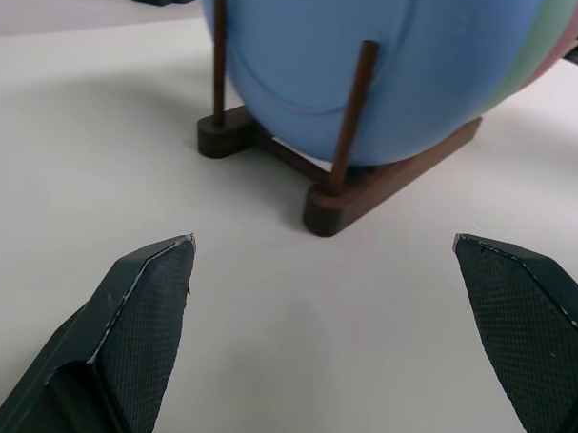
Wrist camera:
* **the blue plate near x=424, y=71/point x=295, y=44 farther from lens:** point x=295, y=44
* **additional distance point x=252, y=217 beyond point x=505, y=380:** 5in
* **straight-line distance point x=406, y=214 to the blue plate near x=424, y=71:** 4in
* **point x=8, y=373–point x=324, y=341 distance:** 4in
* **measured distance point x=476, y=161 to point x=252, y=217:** 7in
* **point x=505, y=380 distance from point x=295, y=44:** 6in
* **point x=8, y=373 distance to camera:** 5in
